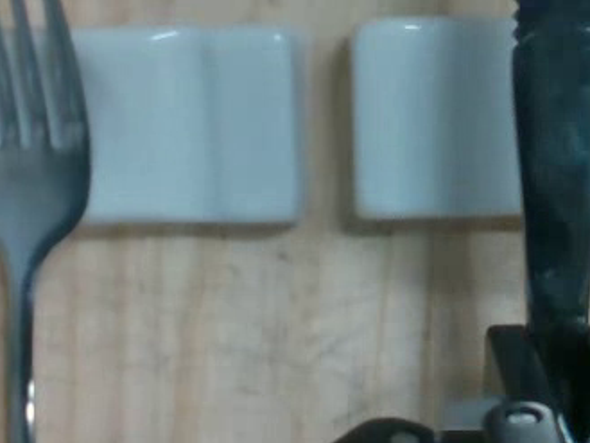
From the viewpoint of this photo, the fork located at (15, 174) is 10 in away.
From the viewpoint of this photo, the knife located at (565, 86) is 7 in away.
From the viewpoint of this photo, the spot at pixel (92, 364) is 10 in away.
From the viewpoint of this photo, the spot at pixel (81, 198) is 10 in away.
